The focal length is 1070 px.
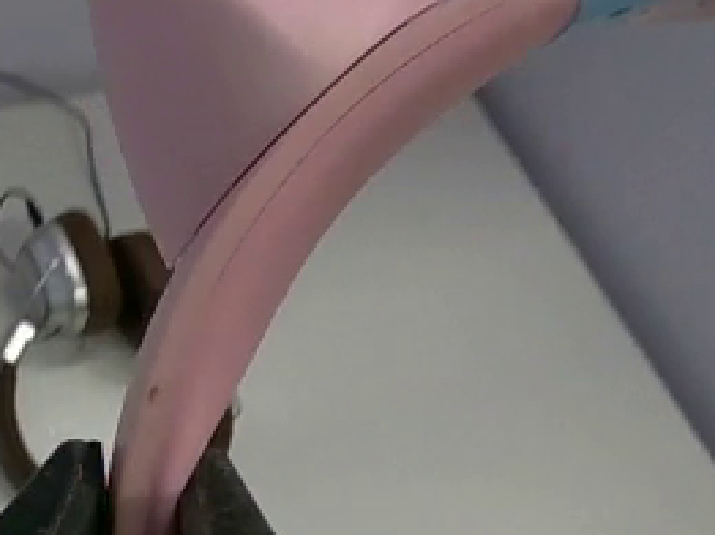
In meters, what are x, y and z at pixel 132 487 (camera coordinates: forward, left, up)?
(0.119, 0.026, -0.025)

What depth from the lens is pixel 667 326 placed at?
91.3 centimetres

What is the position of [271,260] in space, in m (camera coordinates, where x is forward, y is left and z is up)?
(0.124, 0.010, 0.001)

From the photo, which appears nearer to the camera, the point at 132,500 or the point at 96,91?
the point at 132,500

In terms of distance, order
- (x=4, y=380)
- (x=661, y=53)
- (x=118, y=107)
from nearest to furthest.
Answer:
(x=118, y=107)
(x=4, y=380)
(x=661, y=53)

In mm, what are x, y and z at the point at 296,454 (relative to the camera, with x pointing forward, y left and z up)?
(704, 42, -124)

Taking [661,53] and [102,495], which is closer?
[102,495]

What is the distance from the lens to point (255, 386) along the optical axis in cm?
71.8

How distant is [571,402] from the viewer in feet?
2.783

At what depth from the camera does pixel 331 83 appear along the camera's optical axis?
12.5 centimetres

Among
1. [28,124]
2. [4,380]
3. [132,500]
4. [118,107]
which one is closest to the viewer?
[132,500]

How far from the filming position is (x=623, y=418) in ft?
2.842

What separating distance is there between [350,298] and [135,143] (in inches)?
25.78

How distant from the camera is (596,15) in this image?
13.4cm

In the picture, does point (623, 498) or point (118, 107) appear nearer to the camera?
point (118, 107)

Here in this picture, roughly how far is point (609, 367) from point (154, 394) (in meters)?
0.804

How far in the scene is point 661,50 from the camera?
0.869 metres

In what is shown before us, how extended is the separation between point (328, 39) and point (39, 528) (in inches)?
2.54

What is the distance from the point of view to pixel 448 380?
80.1 centimetres

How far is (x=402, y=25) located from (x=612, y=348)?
80.5cm

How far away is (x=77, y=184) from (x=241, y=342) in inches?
25.32

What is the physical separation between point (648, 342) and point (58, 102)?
0.517m

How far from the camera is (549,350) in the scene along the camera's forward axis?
2.849 ft
